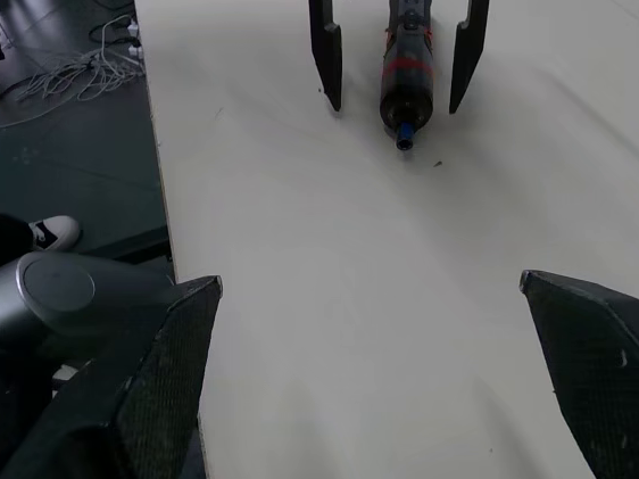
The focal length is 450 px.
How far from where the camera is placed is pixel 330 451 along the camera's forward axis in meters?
0.182

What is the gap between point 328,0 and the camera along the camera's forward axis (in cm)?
25.2

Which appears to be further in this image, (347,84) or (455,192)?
(347,84)

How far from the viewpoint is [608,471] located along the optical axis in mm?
69

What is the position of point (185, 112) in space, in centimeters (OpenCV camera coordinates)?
(-9.2, -8.8, 31.6)

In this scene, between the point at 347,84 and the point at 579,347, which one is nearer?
the point at 579,347

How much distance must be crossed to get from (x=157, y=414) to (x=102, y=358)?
0.038ft

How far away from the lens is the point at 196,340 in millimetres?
86

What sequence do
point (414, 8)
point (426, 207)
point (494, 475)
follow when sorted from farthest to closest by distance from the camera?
point (414, 8) → point (426, 207) → point (494, 475)

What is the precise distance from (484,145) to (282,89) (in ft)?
0.472

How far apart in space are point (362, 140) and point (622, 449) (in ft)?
0.794

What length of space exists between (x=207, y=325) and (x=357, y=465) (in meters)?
0.117

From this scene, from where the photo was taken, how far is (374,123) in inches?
11.68

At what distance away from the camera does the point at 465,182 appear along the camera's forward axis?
0.863 ft

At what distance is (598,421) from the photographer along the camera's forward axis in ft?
0.236

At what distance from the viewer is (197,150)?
0.294m

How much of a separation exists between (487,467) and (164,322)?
5.99 inches

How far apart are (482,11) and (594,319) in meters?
0.225

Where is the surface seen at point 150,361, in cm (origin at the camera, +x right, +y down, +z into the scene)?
(-2.5, 1.8, 6.6)

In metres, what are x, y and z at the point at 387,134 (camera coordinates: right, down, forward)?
(0.044, -0.067, 0.290)

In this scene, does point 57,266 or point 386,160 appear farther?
point 57,266

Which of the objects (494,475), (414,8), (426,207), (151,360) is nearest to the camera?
(151,360)

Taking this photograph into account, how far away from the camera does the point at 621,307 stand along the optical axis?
0.234 feet
